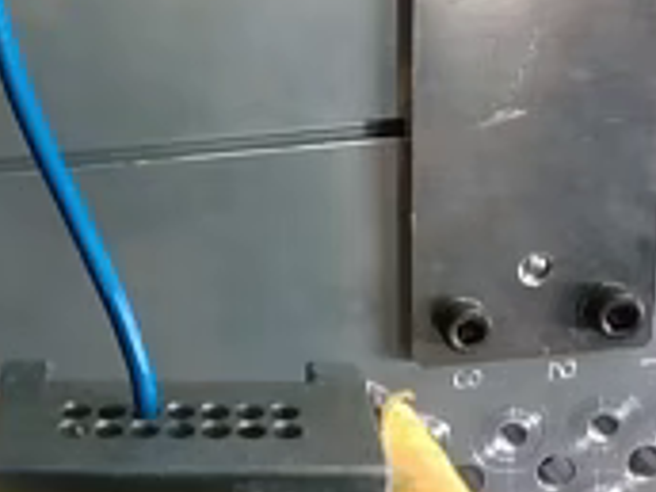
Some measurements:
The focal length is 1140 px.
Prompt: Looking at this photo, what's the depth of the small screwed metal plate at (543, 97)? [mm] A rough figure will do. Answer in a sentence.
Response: The distance from the camera to the small screwed metal plate at (543, 97) is 228 millimetres.

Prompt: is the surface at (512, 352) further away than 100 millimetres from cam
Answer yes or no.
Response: yes

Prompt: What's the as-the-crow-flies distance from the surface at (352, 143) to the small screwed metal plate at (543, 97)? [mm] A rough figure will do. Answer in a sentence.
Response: The real-world distance between the surface at (352, 143) and the small screwed metal plate at (543, 97) is approximately 37 millimetres.

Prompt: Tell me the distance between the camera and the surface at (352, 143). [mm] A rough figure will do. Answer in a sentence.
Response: In camera coordinates, the surface at (352, 143) has a depth of 228 millimetres.

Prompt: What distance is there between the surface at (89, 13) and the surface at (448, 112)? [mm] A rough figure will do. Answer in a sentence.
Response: The distance of the surface at (89, 13) from the surface at (448, 112) is about 71 millimetres.

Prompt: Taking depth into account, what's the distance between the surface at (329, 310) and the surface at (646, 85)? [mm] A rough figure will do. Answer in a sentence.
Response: The surface at (329, 310) and the surface at (646, 85) sit about 74 millimetres from each other.

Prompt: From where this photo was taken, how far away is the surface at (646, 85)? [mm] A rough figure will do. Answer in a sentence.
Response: Looking through the camera, the surface at (646, 85) is about 231 millimetres away.

